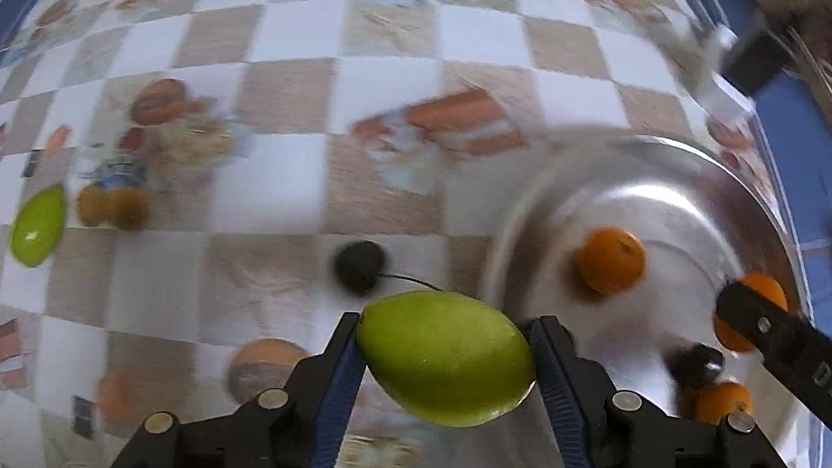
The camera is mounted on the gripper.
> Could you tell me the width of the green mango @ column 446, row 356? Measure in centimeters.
About 4.1 centimeters
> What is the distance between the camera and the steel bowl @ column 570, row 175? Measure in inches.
About 8.1 inches
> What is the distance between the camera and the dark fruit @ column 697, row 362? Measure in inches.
About 7.2 inches
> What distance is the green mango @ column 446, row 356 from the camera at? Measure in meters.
About 0.094 meters
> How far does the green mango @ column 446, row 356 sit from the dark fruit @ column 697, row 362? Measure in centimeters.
About 17.3 centimeters
